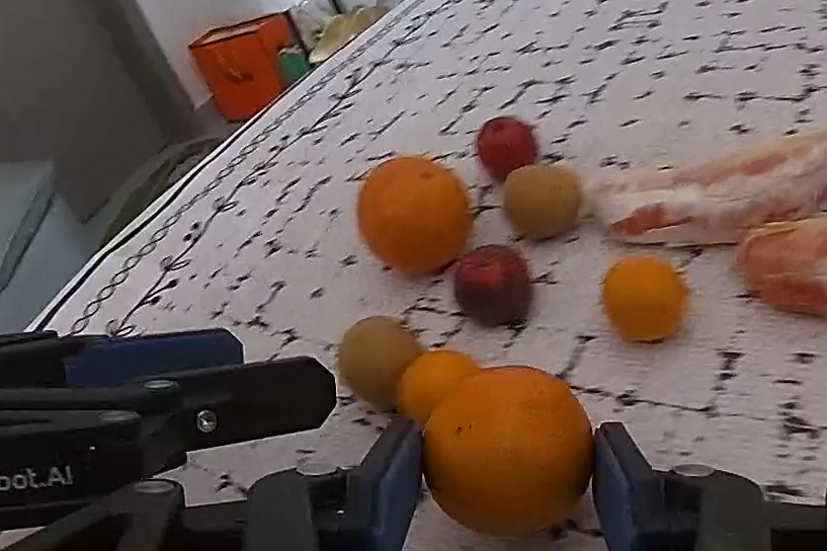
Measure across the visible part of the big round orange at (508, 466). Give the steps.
Physical span ≈ 3.1 cm
Opposite edges: (508, 367), (508, 535)
Apparent span = 535 - 367 = 168 px
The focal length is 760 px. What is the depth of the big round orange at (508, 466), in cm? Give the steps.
Distance from the camera = focal length × physical span / apparent span = 760 × 3.1 / 168 = 14.0 cm
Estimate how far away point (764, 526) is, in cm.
8.2
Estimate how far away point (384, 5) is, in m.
1.92
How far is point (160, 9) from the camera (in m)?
2.51
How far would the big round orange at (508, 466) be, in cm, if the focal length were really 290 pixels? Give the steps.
Distance from the camera = focal length × physical span / apparent span = 290 × 3.1 / 168 = 5.4 cm
